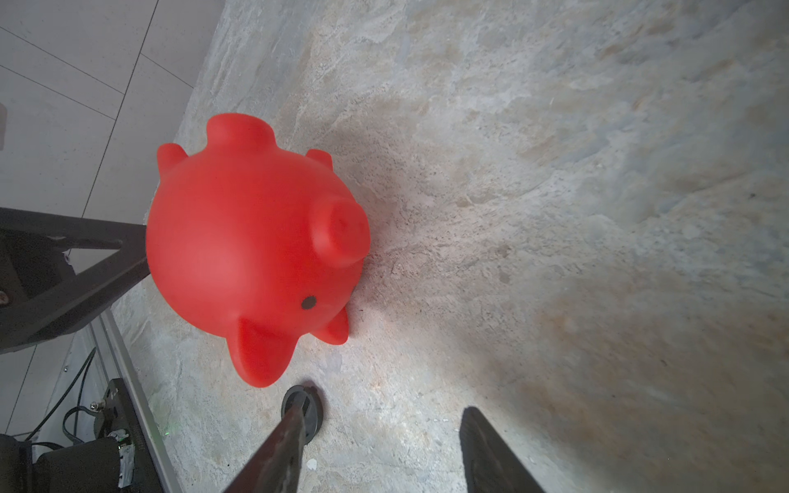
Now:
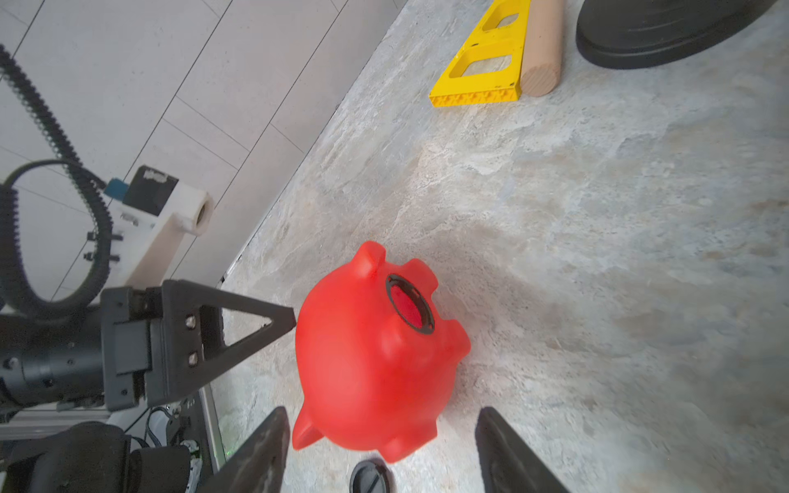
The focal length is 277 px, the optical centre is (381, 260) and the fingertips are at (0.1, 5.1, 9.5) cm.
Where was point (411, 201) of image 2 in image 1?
[308, 99]
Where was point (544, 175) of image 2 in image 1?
[439, 21]
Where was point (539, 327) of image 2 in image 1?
[448, 189]
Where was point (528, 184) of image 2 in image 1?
[424, 37]
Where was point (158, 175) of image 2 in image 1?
out of view
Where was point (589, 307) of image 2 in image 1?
[496, 150]
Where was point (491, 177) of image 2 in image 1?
[386, 42]
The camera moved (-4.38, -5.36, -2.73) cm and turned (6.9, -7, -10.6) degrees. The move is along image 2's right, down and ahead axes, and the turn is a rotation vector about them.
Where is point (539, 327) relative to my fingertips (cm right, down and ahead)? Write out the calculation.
Match in image 1: (448, 189)
Lens distortion: small, but non-square pixels can throw off triangulation
Estimated depth ~ 19.3 cm
Right of the camera ~ 11.0 cm
Down from the camera ~ 4.3 cm
Offset = (right, down, depth) - fingertips = (11.0, 4.3, 19.3) - (0.1, 5.1, 9.5) = (10.9, -0.8, 9.8) cm
Would the fingertips close on that exact spot? no
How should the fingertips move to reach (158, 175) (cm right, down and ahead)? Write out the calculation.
Match in image 1: out of view, so can't triangulate
Estimated depth ~ 21.0 cm
Right of the camera ~ -16.9 cm
Down from the camera ~ -6.1 cm
Offset = (right, down, depth) - fingertips = (-16.9, -6.1, 21.0) - (0.1, 5.1, 9.5) = (-17.0, -11.2, 11.5) cm
Would the fingertips close on that exact spot? no
